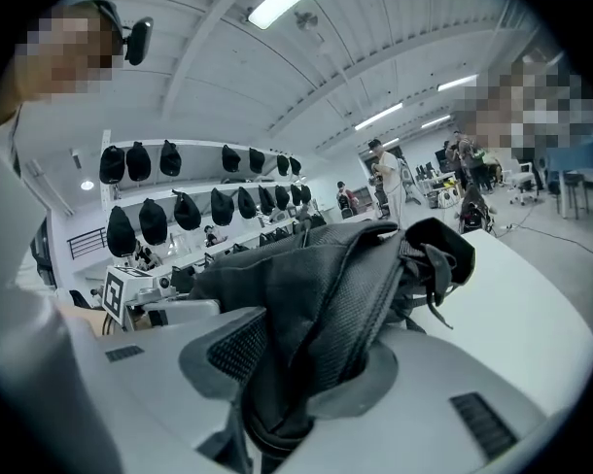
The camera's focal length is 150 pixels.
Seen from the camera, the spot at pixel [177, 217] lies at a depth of 27.3 inches.
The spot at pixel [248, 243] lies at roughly 43.3 inches from the camera.
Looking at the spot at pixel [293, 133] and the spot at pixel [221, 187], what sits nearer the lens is the spot at pixel [221, 187].
